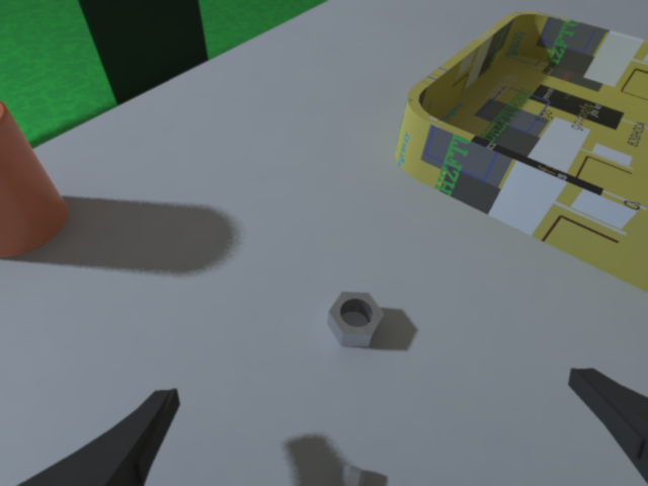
Estimate depth: the spot at (50, 418). Round it. Write numbers in words.
four inches
Estimate depth: the tray near (549, 118). Round it. Write numbers in words.
nine inches
Estimate depth: the nut near (357, 306). Round it. Write numbers in words.
five inches
Estimate depth: the spot at (502, 279). Round it. Write numbers in words.
six inches
Estimate depth: the spot at (319, 93). Round it. Write numbers in words.
nine inches
